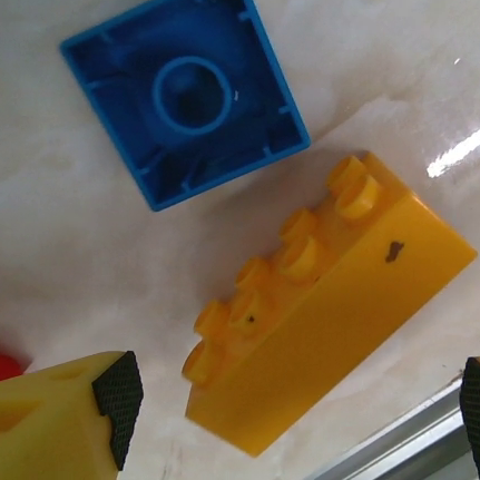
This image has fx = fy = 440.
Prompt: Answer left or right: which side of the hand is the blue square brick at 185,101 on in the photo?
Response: left

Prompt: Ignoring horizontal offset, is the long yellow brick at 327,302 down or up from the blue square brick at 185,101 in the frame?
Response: down

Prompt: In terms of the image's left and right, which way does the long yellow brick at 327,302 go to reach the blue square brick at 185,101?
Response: left

